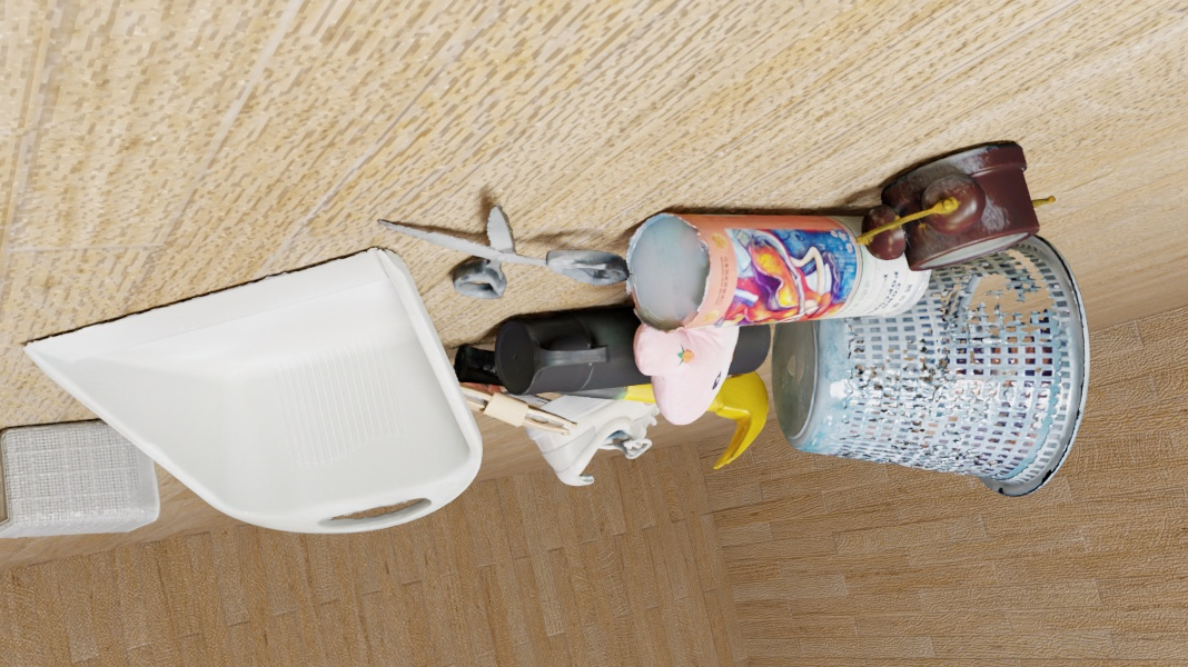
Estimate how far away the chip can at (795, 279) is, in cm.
64.2
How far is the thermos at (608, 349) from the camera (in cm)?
83.2
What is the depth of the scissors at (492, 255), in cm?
55.8
